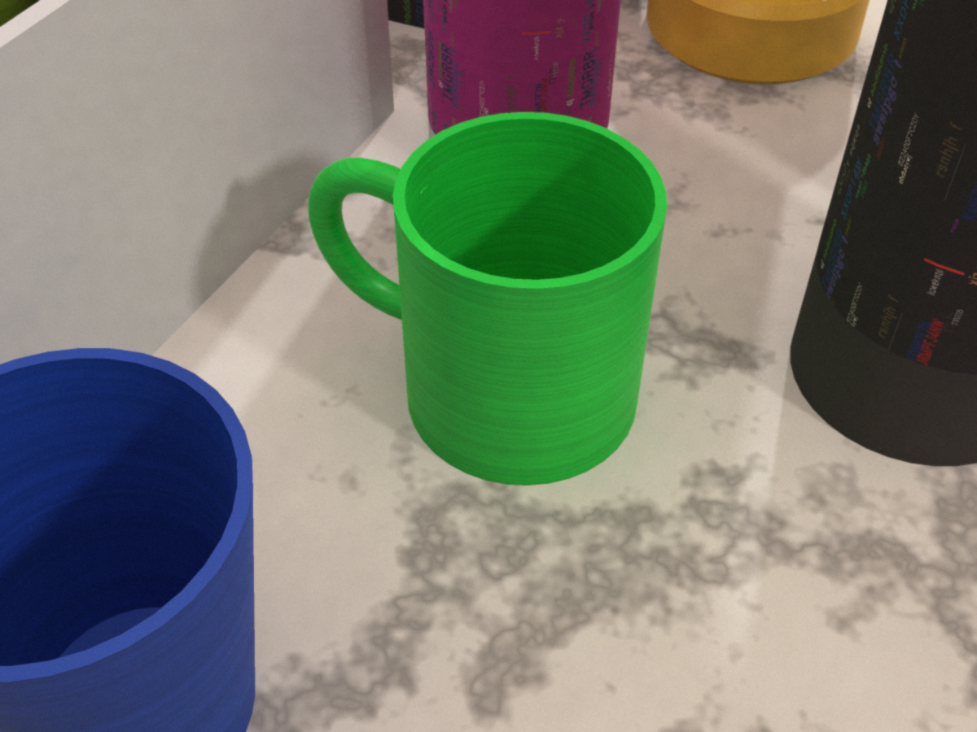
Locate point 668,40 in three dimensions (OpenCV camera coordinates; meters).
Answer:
(0.073, -0.132, 0.477)

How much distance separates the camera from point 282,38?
14.68 inches

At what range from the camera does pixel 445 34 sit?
0.38 m

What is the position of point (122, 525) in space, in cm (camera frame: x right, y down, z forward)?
(-8.9, 3.8, 28.5)

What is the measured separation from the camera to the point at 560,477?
1.106 feet

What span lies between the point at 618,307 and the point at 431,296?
47mm

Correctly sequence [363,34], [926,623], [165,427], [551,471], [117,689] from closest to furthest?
1. [117,689]
2. [165,427]
3. [926,623]
4. [551,471]
5. [363,34]

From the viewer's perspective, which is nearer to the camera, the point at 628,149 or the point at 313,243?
the point at 628,149

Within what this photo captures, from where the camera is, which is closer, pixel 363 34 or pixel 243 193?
pixel 243 193

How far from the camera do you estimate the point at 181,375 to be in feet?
0.82

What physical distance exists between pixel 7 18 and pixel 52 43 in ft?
0.29

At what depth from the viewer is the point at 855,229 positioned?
31.0 cm

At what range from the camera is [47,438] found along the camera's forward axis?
0.26m

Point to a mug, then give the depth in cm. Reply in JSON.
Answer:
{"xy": [506, 340], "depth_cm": 29.3}

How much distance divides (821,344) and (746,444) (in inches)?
1.43

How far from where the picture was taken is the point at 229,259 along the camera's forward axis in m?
0.39

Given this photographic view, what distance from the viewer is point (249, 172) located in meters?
0.38

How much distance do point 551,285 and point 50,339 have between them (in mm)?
143
